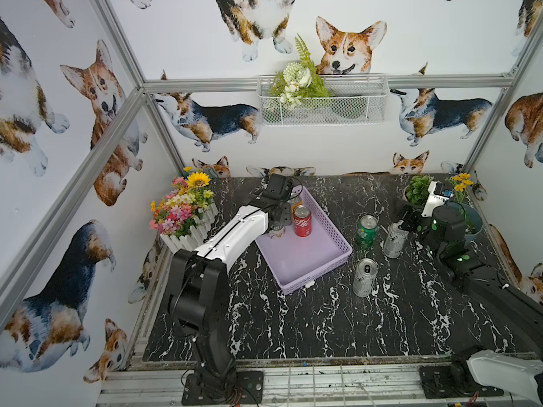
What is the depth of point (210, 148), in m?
1.155
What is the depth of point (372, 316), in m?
0.872
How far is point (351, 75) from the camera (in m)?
0.949
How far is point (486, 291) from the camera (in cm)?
54.2
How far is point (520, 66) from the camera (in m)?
0.903
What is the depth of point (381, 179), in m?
1.240
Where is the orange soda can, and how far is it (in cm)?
(295, 199), 101.3 cm
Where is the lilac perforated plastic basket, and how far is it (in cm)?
(298, 261), 106.4 cm
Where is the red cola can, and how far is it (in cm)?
(302, 214), 97.5 cm
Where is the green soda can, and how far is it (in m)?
(366, 232), 0.955 m
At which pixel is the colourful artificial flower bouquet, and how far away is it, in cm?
(175, 214), 89.3 cm
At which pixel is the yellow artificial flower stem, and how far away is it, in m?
(460, 181), 0.965 m
